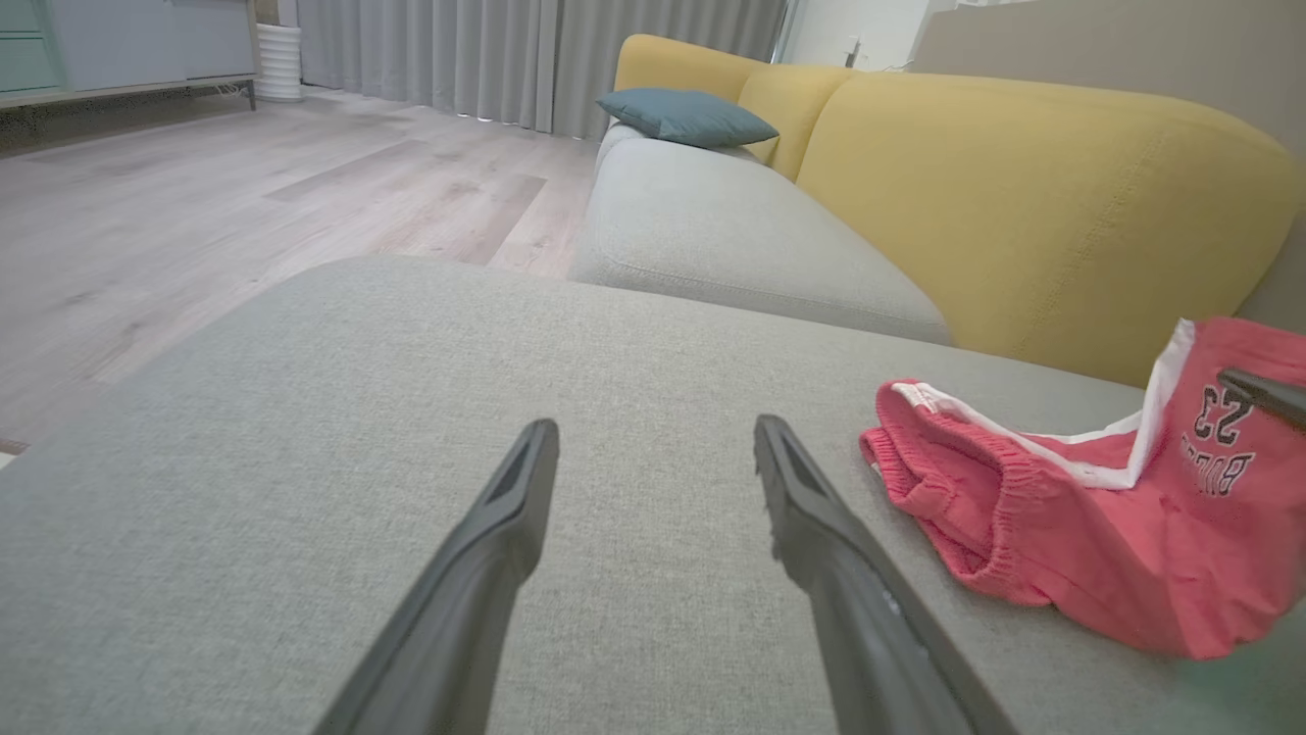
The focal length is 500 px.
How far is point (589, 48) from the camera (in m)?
3.199
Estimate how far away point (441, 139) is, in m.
2.585
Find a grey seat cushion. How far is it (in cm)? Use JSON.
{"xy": [705, 231], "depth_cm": 73.5}
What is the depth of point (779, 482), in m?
0.088
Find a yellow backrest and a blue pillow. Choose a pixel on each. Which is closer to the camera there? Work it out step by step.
Yellow backrest: at (1076, 207), depth: about 60.5 cm
Blue pillow: at (682, 115), depth: about 158.2 cm
Depths: 60.5 < 158.2
Closer: yellow backrest
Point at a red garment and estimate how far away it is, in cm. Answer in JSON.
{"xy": [1054, 524], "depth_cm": 21.8}
